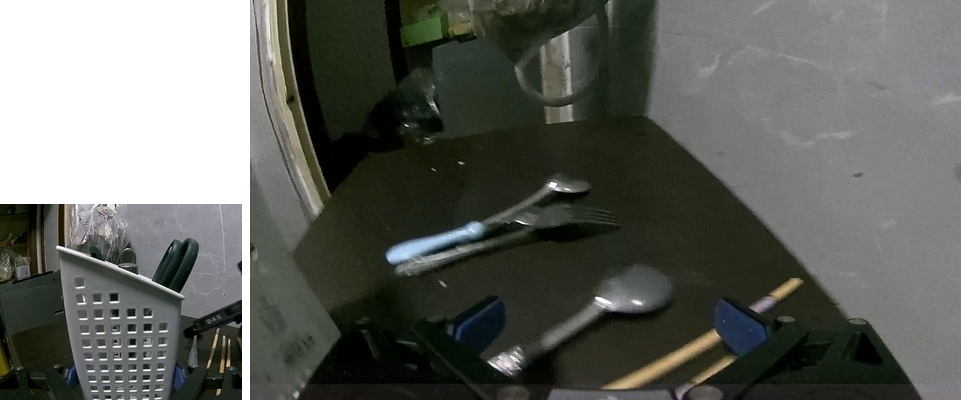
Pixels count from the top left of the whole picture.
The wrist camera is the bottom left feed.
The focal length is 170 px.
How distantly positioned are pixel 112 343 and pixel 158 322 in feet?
0.087

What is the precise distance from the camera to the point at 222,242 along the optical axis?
0.394m

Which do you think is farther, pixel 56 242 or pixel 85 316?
pixel 56 242

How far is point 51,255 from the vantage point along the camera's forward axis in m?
1.541

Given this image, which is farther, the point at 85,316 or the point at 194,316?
the point at 194,316

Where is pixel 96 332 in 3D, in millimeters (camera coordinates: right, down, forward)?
(-13, 16, 88)

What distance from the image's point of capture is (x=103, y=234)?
20.85 inches

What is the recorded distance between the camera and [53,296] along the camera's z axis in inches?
42.72

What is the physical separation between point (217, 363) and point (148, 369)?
0.220 meters

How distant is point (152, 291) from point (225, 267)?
431 mm

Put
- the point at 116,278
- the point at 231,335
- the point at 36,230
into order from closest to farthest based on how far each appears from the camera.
the point at 116,278
the point at 231,335
the point at 36,230

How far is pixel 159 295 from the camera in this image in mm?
82

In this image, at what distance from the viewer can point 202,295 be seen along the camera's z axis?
1.554 ft

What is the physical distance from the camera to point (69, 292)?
8.3 cm

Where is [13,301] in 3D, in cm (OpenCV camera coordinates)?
(-65.7, -1.8, 90.3)

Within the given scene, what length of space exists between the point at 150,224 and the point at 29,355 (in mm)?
556

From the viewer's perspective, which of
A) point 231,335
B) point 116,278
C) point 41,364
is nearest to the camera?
point 116,278

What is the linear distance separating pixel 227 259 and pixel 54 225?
144.1 centimetres

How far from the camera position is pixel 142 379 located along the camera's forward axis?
0.094m

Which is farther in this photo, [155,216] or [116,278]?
[155,216]

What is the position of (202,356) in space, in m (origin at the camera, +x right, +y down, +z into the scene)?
(0.148, 0.097, 0.274)

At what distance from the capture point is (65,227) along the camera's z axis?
765mm

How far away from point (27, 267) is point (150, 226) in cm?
153.6
